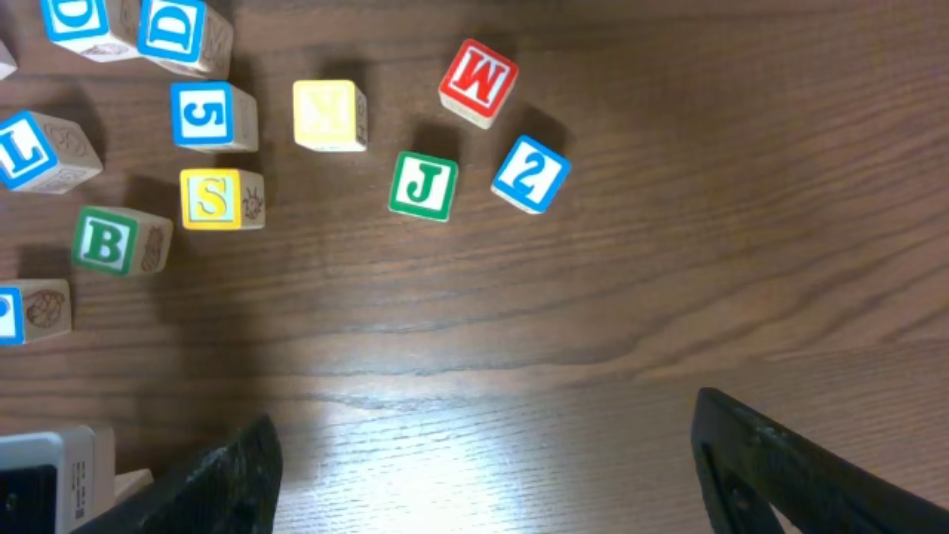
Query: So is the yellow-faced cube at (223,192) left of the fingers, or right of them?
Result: left
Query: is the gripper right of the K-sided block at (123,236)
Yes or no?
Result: Yes
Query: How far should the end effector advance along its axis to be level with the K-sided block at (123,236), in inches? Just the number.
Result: 6.0
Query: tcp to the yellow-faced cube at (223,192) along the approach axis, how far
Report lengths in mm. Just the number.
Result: 159
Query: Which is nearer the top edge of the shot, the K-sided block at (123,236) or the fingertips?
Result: The K-sided block at (123,236)
